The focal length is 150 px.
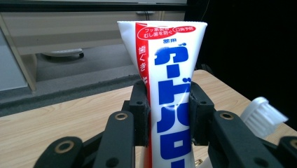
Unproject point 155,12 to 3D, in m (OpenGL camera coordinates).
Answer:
(0.064, 0.643, -1.354)

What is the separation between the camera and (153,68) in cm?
8.8

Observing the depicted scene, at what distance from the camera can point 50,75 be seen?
54.32 inches

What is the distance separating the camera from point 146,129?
0.265 feet

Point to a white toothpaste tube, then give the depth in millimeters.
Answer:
(168, 86), 88 millimeters

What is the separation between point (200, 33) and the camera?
0.09m

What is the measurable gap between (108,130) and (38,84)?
1502mm

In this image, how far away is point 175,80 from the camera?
0.290 ft

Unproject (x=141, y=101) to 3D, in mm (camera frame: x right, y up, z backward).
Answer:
(-4, -9, -79)

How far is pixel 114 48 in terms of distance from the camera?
6.400ft

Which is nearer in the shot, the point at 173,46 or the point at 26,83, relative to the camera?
the point at 173,46

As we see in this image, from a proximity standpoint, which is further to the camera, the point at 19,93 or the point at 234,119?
the point at 19,93

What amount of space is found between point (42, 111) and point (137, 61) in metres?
0.35

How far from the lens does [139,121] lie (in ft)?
0.26

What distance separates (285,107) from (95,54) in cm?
177.0

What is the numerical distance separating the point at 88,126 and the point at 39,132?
93 mm

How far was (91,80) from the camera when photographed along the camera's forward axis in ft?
4.53

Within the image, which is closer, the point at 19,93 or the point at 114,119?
the point at 114,119
